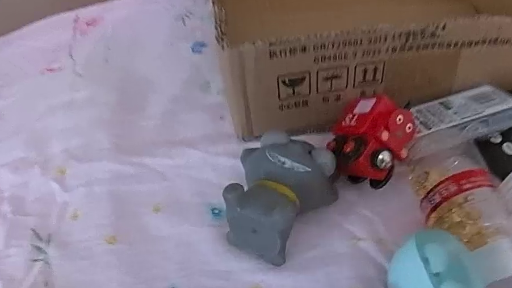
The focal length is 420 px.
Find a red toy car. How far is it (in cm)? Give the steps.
Location: (375, 132)
Endpoints: (347, 176), (394, 103)
Size in pixels = sqrt((394 - 347)^2 + (176 - 103)^2) = 87 px
Actual size ≈ 5.1 cm
Distance from the camera = focal length * actual size / size in pixels = 420 * 5.1 / 87 = 24.6 cm
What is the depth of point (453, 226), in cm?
20.0
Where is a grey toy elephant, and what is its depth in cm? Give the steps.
Location: (286, 175)
Endpoints: (250, 252), (306, 142)
Size in pixels = sqrt((306 - 250)^2 + (252 - 142)^2) = 123 px
Actual size ≈ 6.6 cm
Distance from the camera = focal length * actual size / size in pixels = 420 * 6.6 / 123 = 22.5 cm
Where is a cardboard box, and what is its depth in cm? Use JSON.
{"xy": [328, 13], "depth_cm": 35.8}
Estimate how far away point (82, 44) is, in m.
0.370
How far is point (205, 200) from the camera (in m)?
0.256
